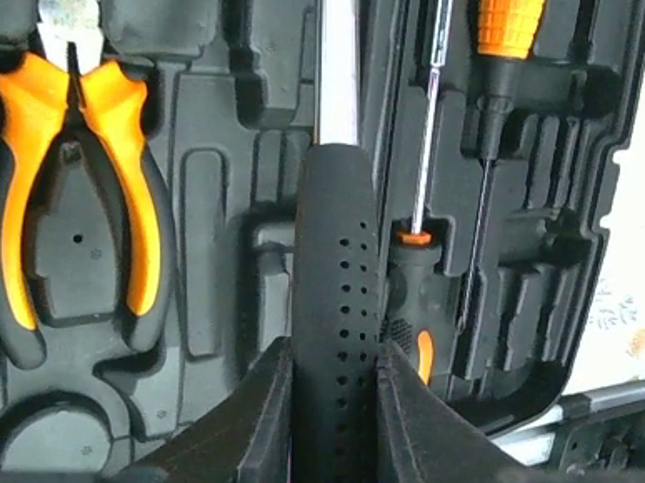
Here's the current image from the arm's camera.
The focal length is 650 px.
| the point at (x=242, y=194) camera depth | 24.0 centimeters. |
| the point at (x=637, y=460) z-depth | 44.4 centimeters. |
| more remote of the point at (x=239, y=455) and the point at (x=70, y=14) | The point at (x=70, y=14). |
| real distance the point at (x=637, y=460) to the point at (x=432, y=447) | 43.5 centimeters. |
| less depth (the point at (x=99, y=9) vs the point at (x=234, y=64)) | The point at (x=99, y=9). |
